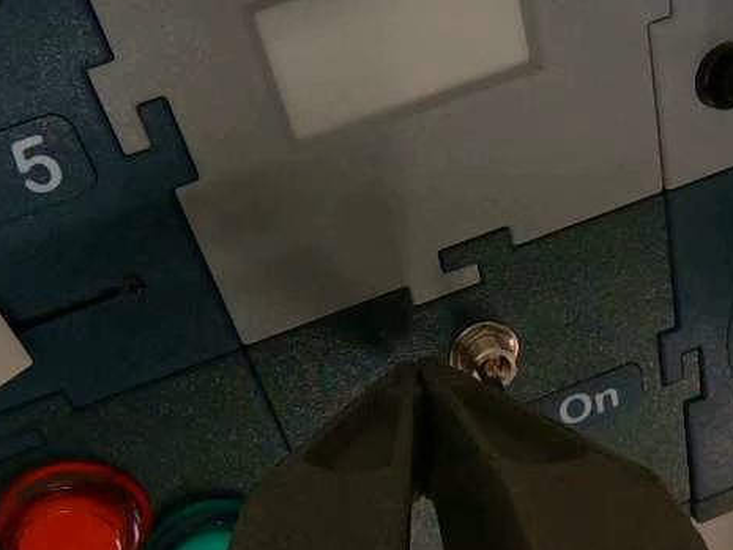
**Give the depth of the top switch at column 486, row 352 relative to the camera.
A. 6 inches
B. 3 inches**
A

**Give the depth of pixel column 653, row 497 relative to the camera.
A. 7 inches
B. 5 inches
C. 3 inches**
C

**Give the depth of pixel column 599, row 182 relative to the camera.
A. 6 inches
B. 3 inches**
A

**Give the depth of pixel column 590, row 287 relative to the camera.
A. 6 inches
B. 4 inches
C. 9 inches**
A

**Give the depth of the pale grey plate at column 394, row 30 relative to the camera.
A. 3 inches
B. 5 inches**
B

**Give the depth of pixel column 520, row 43 relative to the camera.
A. 3 inches
B. 5 inches**
B

